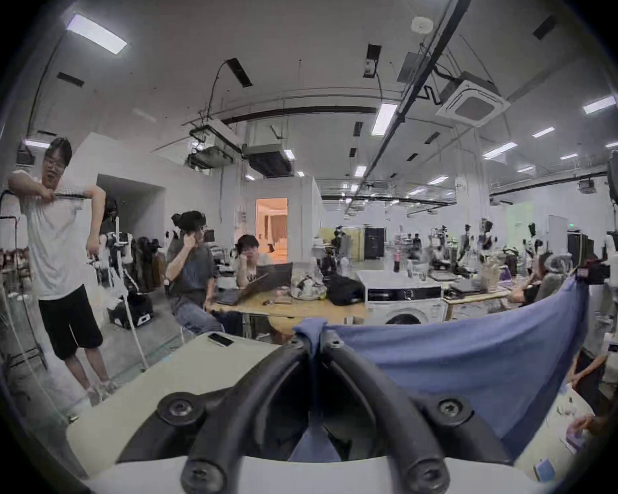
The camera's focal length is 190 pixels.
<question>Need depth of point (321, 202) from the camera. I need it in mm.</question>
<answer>7808 mm.</answer>
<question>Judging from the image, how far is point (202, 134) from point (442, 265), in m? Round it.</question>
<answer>8.32 m.</answer>
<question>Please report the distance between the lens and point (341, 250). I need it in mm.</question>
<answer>5924 mm.</answer>
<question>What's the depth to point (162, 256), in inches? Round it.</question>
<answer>139 in.</answer>
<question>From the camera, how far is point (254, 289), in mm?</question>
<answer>1248 mm.</answer>
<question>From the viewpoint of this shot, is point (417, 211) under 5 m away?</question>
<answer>Nope.</answer>
